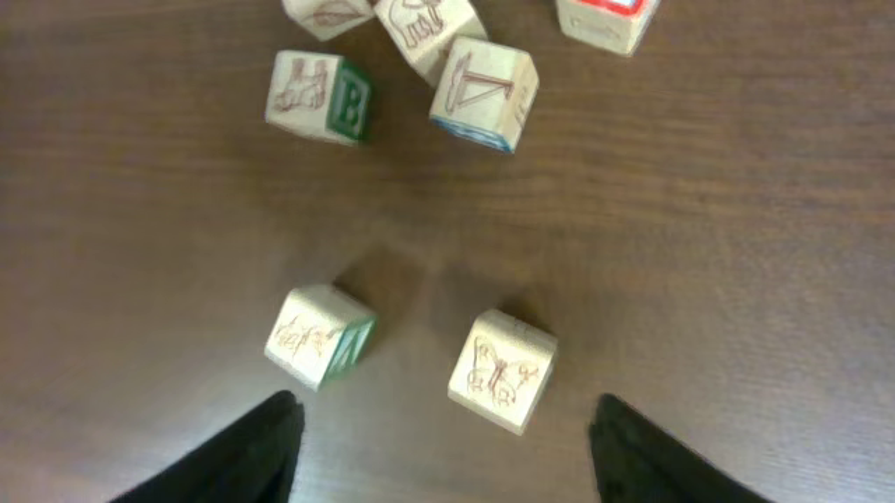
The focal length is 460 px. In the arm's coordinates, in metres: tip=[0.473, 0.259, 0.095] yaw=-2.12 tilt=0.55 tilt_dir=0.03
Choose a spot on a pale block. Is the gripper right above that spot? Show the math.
Pale block: at (505, 365)
Where the gripper would land: (507, 350)
Gap right in the image ≈ -0.001 m
Gap up in the image ≈ -0.006 m
Image right, in the arm's axes = (cos(yaw), sin(yaw)) = (cos(-2.12), sin(-2.12)) = (-0.522, -0.853)
Image up, in the arm's axes = (-sin(yaw), cos(yaw)) = (0.853, -0.522)
Move = gap right * image right + gap up * image up = -0.001 * (-0.522, -0.853) + (-0.006) * (0.853, -0.522) = (-0.005, 0.004) m
Goal = tip + move = (0.473, 0.259) + (-0.005, 0.004) = (0.468, 0.263) m
Distance to move = sqrt((-0.005)^2 + 0.004^2) = 0.006 m
Lined up (within 0.02 m)? 0.006 < 0.02, so yes
